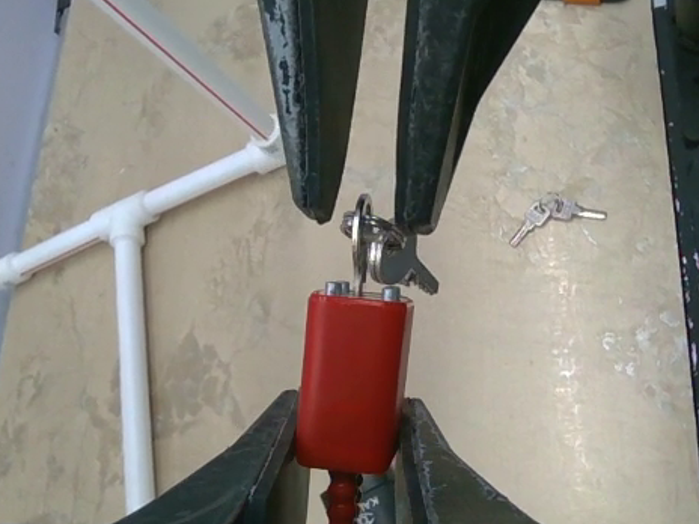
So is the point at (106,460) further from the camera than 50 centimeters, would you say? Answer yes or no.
Yes.
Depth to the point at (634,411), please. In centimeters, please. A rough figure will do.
43
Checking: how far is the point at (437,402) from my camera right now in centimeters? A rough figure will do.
50
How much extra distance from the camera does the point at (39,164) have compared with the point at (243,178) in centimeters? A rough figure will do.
16
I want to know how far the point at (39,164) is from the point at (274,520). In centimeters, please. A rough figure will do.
85
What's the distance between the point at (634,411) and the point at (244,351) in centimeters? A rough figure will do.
34
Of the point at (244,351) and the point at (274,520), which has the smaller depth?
point at (274,520)
